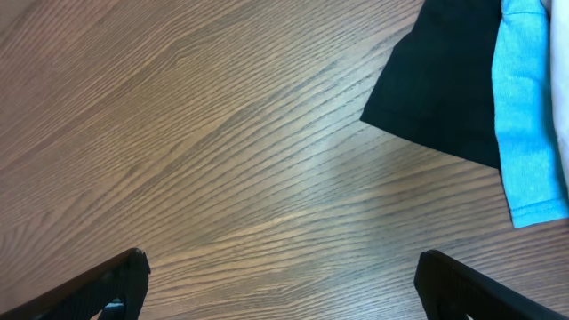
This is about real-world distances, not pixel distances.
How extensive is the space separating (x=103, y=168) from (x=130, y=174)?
0.044 meters

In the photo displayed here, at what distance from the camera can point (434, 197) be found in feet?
0.837

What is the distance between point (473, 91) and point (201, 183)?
278 millimetres

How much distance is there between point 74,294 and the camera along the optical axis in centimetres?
6.3

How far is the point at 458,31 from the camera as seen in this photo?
0.225m

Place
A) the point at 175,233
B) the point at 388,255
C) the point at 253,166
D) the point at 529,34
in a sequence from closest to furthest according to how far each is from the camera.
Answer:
the point at 529,34 < the point at 388,255 < the point at 253,166 < the point at 175,233

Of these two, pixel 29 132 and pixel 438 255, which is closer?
pixel 438 255

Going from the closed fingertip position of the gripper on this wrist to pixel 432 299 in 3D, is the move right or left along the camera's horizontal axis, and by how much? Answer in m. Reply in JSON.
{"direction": "right", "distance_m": 0.046}

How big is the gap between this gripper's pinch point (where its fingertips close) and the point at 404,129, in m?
0.203

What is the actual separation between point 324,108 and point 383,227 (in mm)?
126

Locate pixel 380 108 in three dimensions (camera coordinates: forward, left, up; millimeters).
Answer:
(258, -88, 45)

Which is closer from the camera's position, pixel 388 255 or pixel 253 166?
pixel 388 255

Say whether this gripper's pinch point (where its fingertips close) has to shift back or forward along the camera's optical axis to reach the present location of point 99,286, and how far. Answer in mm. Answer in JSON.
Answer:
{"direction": "back", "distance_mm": 24}

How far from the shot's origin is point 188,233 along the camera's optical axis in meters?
0.344

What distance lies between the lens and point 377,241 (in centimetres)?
27.5

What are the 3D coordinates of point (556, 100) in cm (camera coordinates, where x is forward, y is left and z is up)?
(18.9, -18.2, 3.8)

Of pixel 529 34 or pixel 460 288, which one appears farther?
pixel 529 34

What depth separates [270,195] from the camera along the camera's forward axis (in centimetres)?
30.5

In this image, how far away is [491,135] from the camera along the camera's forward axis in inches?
9.15

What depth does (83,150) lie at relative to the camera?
382 mm

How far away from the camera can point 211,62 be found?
308 mm

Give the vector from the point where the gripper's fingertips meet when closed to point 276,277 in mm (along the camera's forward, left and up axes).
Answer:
(219, 5, -95)

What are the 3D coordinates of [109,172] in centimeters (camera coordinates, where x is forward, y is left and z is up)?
(37.1, 22.3, -1.8)

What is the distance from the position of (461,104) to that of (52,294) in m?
0.273

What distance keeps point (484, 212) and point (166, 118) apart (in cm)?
33.3

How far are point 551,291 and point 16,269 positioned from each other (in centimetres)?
68.5

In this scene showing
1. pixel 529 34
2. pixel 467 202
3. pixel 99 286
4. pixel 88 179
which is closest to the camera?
pixel 99 286
